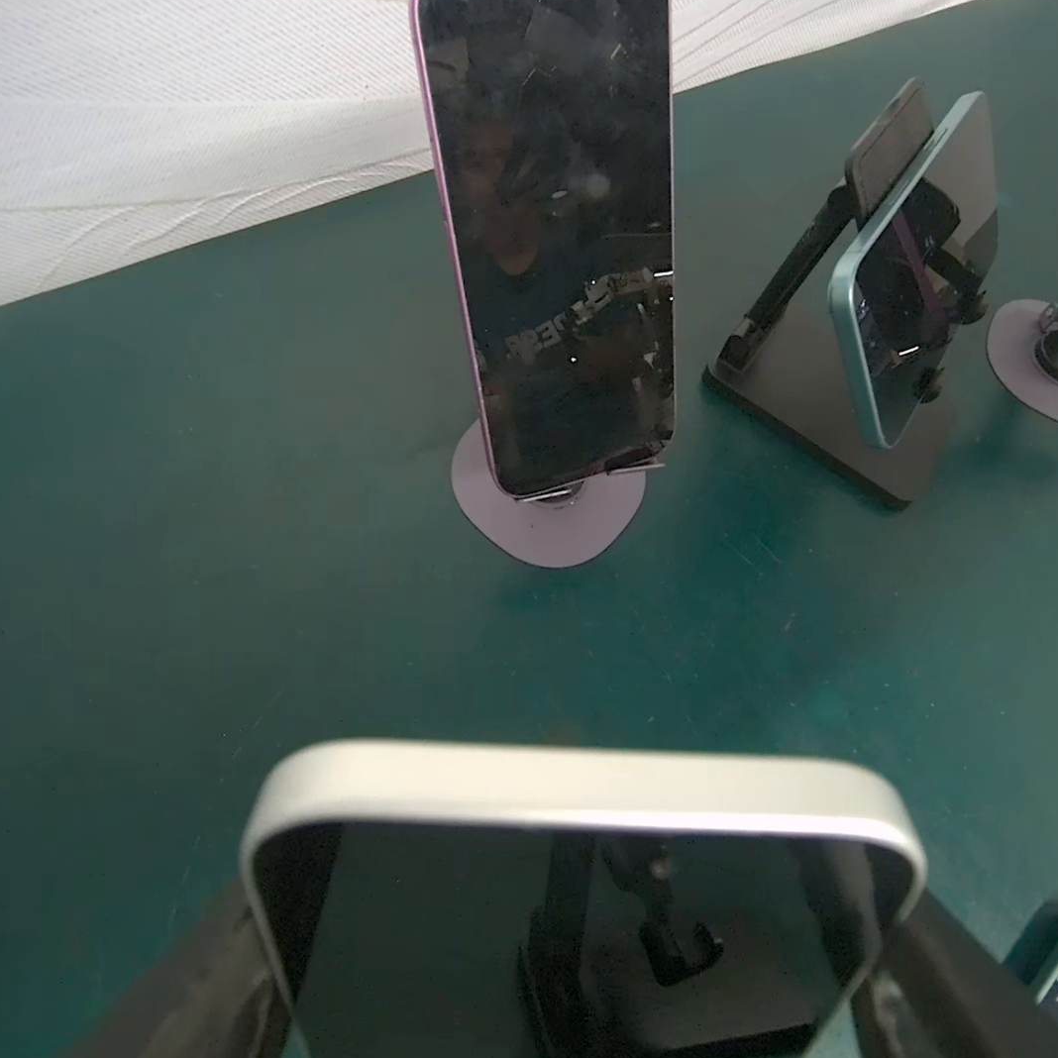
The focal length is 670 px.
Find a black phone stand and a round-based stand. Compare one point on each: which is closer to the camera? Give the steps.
Black phone stand: pixel (775, 370), depth ≈ 33.7 cm
Round-based stand: pixel (564, 531), depth ≈ 28.9 cm
Depths: 28.9 < 33.7
Answer: round-based stand
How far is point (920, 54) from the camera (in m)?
0.511
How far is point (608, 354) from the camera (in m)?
0.223
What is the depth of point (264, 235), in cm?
35.5
